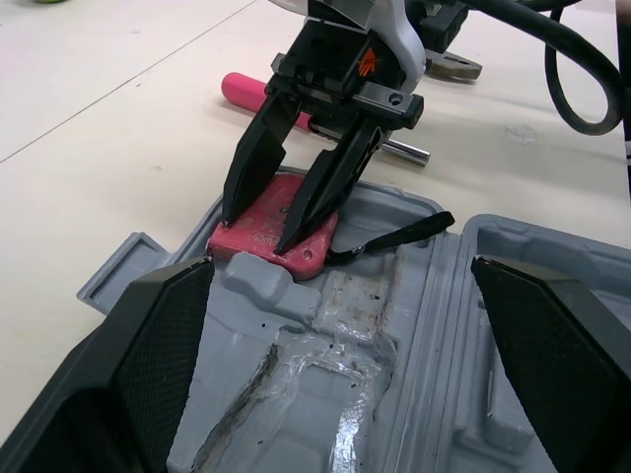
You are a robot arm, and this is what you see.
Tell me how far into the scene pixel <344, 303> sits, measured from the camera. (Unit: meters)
0.178 m
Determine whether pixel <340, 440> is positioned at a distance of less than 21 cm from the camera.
yes
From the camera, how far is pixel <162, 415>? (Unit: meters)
0.071 m
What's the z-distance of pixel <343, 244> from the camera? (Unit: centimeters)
20.3 cm
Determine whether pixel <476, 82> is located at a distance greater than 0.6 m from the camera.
no
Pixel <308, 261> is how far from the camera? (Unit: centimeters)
18.4 cm
